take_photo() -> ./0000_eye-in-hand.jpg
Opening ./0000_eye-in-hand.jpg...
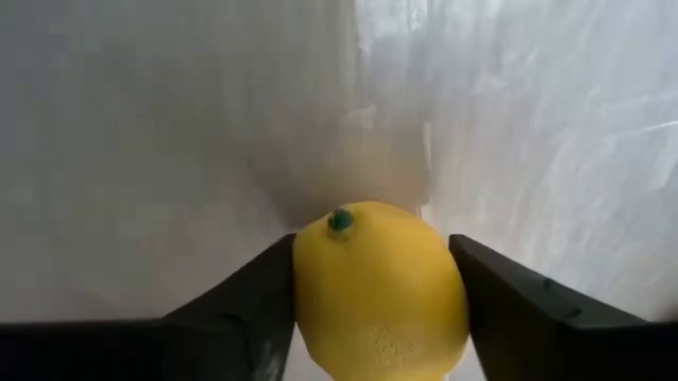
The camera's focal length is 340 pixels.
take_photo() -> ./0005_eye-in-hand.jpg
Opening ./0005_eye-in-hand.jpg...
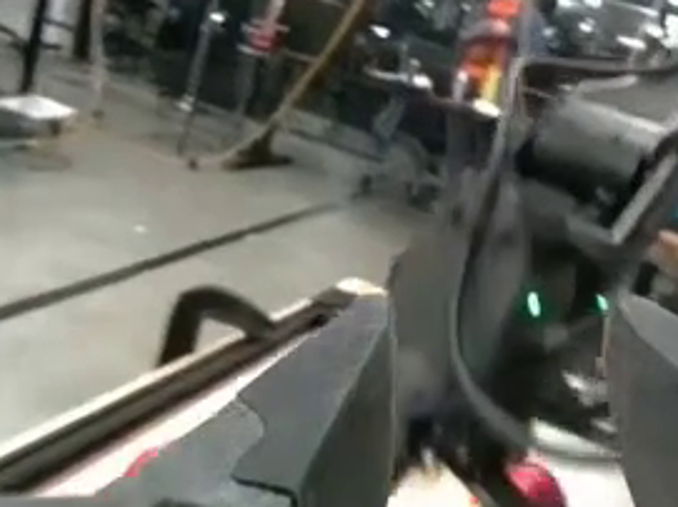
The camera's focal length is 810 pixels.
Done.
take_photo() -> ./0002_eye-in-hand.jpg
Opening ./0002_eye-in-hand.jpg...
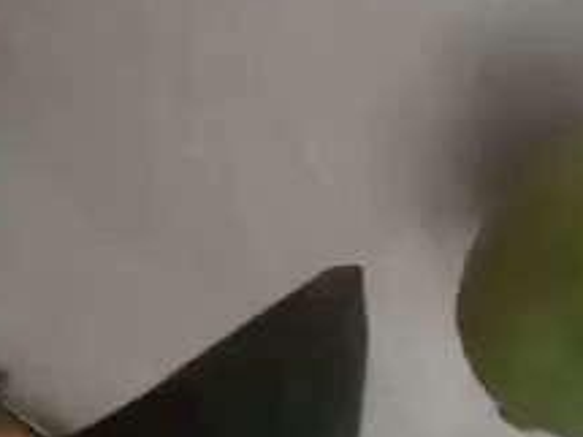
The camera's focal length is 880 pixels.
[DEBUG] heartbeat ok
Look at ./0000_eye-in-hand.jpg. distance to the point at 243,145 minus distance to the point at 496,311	1.1 in
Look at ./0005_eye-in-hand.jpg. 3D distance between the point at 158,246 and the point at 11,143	47.8 in
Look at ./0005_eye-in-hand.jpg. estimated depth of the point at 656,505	3.4 in
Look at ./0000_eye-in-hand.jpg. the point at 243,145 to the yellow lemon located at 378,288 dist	2.3 in
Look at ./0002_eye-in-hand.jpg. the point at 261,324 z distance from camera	3.6 in
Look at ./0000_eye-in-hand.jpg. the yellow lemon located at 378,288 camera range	3.1 in
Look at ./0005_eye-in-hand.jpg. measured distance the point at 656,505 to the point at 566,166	11.7 in
